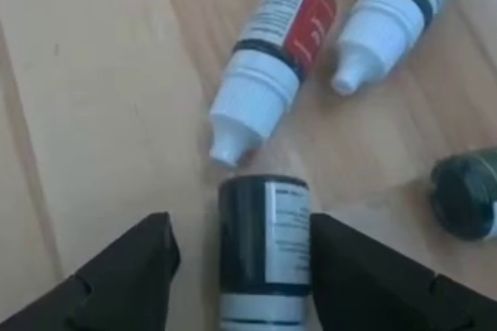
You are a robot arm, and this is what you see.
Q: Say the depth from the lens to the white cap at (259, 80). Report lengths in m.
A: The camera is 0.103 m from the white cap at (259, 80).
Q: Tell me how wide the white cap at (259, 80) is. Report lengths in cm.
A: Approximately 1.4 cm.
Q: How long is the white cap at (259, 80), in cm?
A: Roughly 2.5 cm at its longest.
